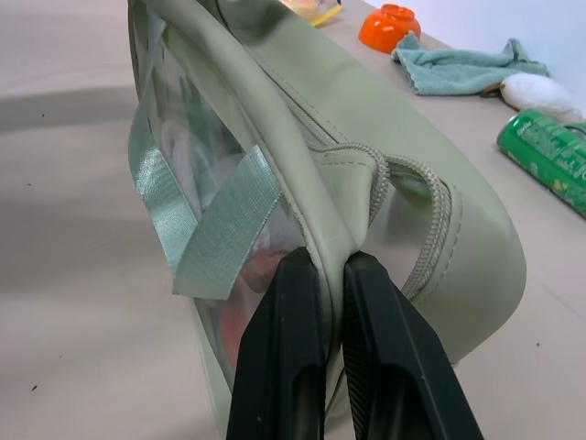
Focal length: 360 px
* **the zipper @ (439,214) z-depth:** 90 mm
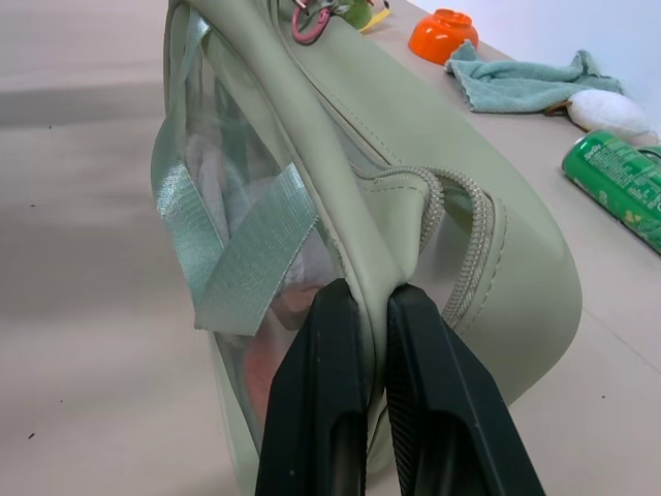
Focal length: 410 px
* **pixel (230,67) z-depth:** 139 mm
